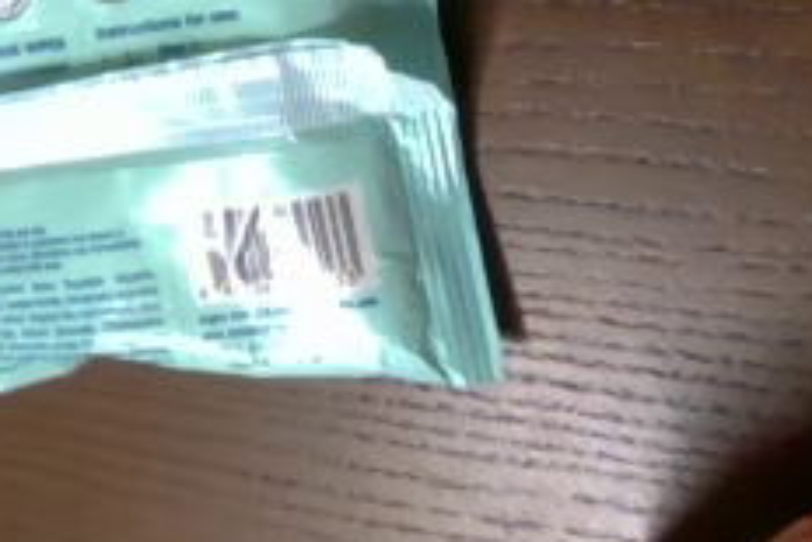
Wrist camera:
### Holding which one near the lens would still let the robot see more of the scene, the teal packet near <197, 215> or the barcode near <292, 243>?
The barcode.

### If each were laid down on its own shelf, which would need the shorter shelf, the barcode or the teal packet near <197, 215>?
The barcode.

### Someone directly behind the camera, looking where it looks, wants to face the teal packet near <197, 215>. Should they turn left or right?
Left.

